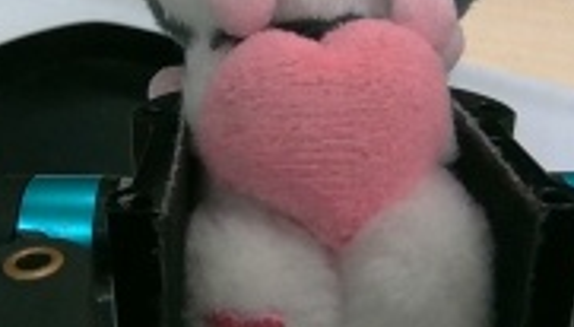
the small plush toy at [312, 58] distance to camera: 7.9 centimeters
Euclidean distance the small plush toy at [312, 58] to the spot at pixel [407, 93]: 1.2 centimeters
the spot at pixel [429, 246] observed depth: 7.9 centimeters
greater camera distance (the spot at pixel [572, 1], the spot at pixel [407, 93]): the spot at pixel [572, 1]
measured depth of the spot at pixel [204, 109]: 8.4 centimeters
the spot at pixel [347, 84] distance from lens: 7.8 centimeters
